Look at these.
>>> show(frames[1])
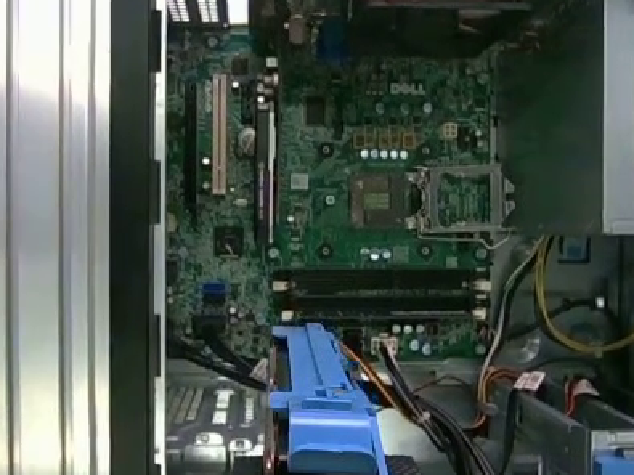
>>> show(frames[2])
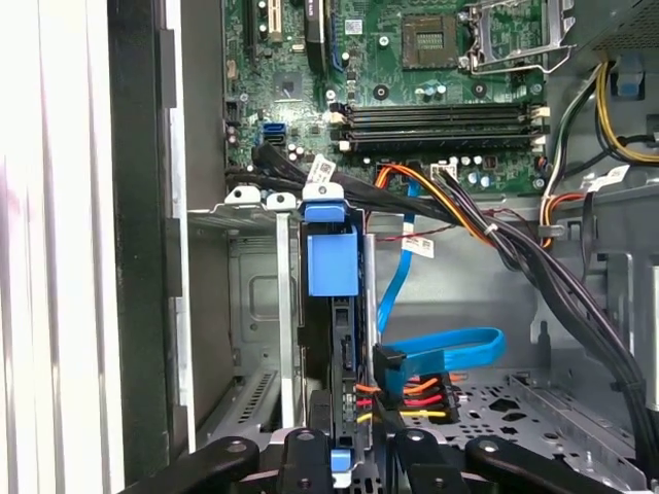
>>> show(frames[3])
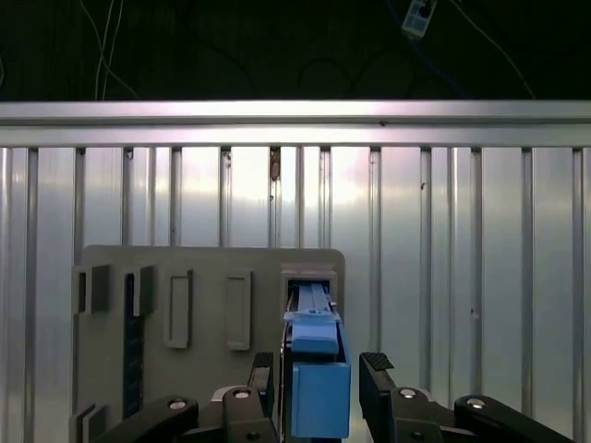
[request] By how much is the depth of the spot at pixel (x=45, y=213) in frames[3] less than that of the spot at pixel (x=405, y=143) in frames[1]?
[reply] 186 millimetres
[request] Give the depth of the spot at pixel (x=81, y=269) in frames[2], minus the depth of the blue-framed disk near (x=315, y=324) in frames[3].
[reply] 202 millimetres
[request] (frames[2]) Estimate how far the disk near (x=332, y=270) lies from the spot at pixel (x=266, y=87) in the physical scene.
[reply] approximately 202 millimetres
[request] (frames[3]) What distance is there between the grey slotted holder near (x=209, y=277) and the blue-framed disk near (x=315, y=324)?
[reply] approximately 161 millimetres
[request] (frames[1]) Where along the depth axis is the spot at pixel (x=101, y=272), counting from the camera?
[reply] approximately 480 millimetres
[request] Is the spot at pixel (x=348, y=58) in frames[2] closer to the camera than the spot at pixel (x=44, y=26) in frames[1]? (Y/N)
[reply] Y
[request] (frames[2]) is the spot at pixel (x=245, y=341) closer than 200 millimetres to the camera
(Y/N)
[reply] N
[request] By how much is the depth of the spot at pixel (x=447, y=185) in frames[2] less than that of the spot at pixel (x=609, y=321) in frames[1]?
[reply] 235 millimetres
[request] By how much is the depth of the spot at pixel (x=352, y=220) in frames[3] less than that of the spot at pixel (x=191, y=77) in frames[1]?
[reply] 181 millimetres
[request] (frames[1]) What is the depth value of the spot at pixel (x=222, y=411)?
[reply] approximately 396 millimetres
